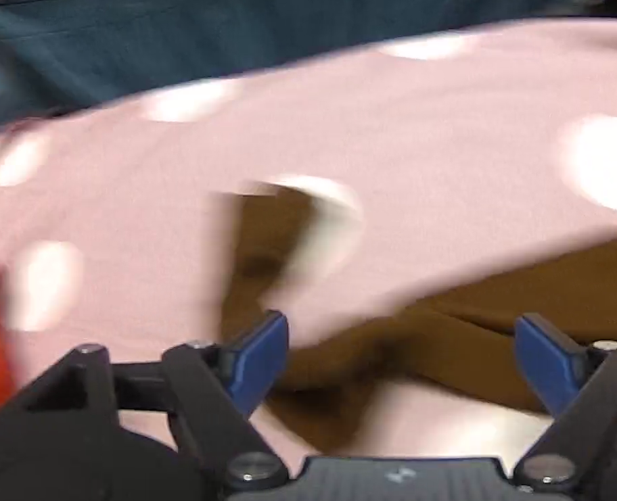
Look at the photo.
[request] Can you tell how far pixel x=195, y=433 is from the camera, in inches?
[reply] Roughly 3.0 inches.
[request] What's the range from the camera to pixel x=378, y=347, in inches?
[reply] Roughly 9.1 inches.
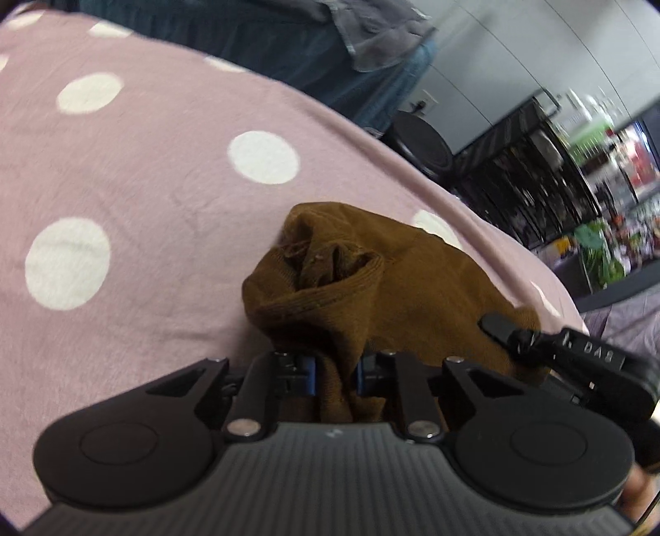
[request] Can you tell how far pixel x=199, y=258 is from the camera, in inches?
[reply] Roughly 7.8 inches.
[request] What's the range from the camera to pixel x=463, y=243, in inches?
[reply] Roughly 13.6 inches.
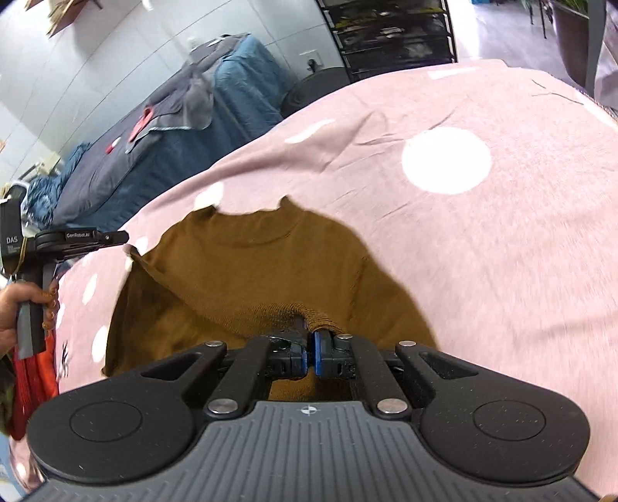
[request] Can you tell how far pixel x=126, y=109 is from the camera, in inches?
[reply] Roughly 52.9 inches.
[request] What's the range from the camera to pixel x=77, y=146, in inches?
[reply] Roughly 60.6 inches.
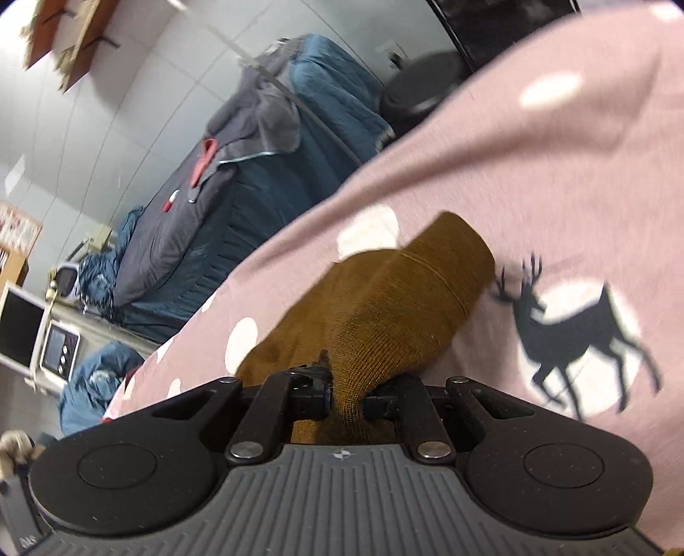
[request] Can you tell how far pixel x=231, y=34 is from the camera, in inches?
[reply] Roughly 34.8 inches.
[request] What's the range from the camera to pixel x=450, y=119, in inches?
[reply] Roughly 9.0 inches.
